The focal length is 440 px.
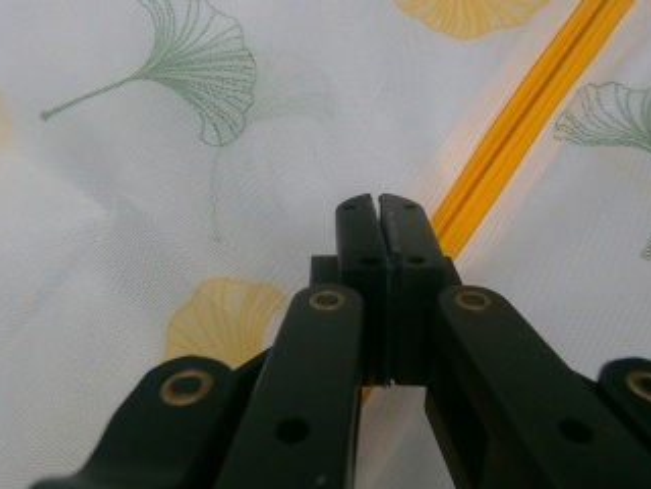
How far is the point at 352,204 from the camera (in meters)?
0.099

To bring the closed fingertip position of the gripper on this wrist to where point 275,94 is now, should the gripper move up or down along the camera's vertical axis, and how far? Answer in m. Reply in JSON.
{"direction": "up", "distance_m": 0.038}

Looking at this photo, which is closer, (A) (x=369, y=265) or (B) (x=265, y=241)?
(A) (x=369, y=265)

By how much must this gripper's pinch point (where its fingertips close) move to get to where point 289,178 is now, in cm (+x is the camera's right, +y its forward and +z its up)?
(-1.9, 1.2, 1.3)

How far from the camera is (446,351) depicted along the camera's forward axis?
0.068m

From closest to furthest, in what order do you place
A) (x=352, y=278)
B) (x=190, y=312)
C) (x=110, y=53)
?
(x=352, y=278), (x=190, y=312), (x=110, y=53)

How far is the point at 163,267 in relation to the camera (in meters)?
0.113

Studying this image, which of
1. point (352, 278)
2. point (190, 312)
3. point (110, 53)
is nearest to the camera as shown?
point (352, 278)

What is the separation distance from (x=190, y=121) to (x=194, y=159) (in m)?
0.012

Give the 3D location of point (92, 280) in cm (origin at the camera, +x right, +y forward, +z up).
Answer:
(-5.8, 11.3, -0.9)

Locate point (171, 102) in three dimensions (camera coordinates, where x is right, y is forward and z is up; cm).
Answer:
(-4.3, 12.7, 4.0)

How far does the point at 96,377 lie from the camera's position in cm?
10.5

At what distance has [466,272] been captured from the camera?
110mm

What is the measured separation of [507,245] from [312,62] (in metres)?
0.077

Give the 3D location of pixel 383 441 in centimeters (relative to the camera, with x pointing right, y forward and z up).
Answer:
(1.3, 9.8, -4.4)

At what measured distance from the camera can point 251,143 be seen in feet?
0.404

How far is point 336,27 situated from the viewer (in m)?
0.134

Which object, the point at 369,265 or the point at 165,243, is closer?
the point at 369,265

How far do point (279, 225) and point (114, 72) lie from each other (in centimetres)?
6.9

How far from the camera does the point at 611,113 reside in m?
0.124

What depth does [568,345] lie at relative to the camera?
4.10 inches

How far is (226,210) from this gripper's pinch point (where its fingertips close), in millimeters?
37

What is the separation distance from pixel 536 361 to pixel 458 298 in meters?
0.017

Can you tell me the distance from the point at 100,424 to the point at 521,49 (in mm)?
152

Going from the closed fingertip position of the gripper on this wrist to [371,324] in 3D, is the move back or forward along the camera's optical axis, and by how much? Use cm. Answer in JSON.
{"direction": "back", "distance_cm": 2.7}

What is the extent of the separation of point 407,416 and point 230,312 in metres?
0.048

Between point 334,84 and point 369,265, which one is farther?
point 334,84
